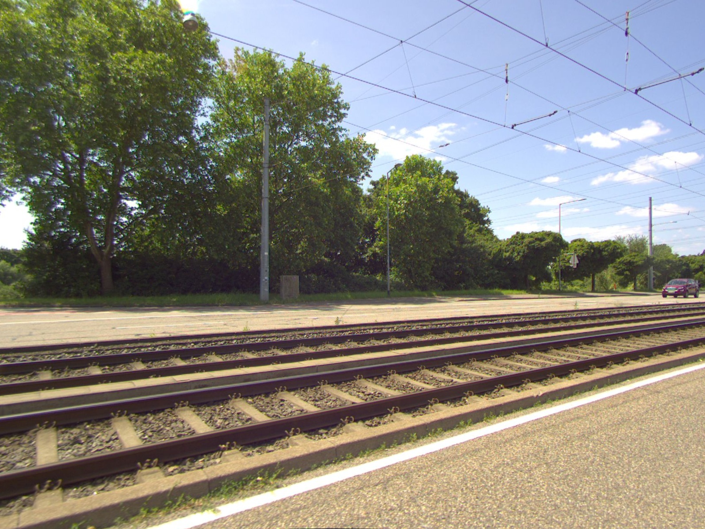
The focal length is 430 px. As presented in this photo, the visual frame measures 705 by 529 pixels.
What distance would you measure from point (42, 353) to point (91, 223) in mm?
24238

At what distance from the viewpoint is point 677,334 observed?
1271 cm

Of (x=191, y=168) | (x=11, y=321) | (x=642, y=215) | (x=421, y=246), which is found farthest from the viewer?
(x=642, y=215)

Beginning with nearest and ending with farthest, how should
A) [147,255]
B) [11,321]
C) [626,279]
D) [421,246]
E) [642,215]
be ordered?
1. [11,321]
2. [147,255]
3. [421,246]
4. [642,215]
5. [626,279]

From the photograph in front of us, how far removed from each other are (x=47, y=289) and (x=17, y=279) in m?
2.54

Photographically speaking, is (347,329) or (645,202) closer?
(347,329)

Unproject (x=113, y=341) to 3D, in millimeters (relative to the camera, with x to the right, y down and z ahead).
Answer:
(-5163, 1593, 9150)

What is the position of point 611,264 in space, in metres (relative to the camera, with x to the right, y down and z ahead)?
(31.83, -0.04, 54.74)

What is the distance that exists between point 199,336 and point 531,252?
3757 cm

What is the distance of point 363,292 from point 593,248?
30.1 m

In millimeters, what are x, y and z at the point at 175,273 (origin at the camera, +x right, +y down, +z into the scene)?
(-12678, 579, 30594)

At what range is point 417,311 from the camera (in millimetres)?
18055

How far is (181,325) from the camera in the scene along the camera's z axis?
39.4 ft

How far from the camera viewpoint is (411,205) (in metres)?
33.0

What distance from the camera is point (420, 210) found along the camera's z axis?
107ft

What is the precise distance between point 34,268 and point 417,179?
26.2 m

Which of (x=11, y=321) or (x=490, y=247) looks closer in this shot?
(x=11, y=321)

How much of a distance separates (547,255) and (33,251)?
4273 cm

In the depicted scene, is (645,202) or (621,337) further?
(645,202)

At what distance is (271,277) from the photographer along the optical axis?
31838 millimetres

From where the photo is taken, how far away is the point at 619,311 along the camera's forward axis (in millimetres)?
18950

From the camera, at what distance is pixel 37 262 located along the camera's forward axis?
25894mm

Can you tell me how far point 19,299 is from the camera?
23.6 m
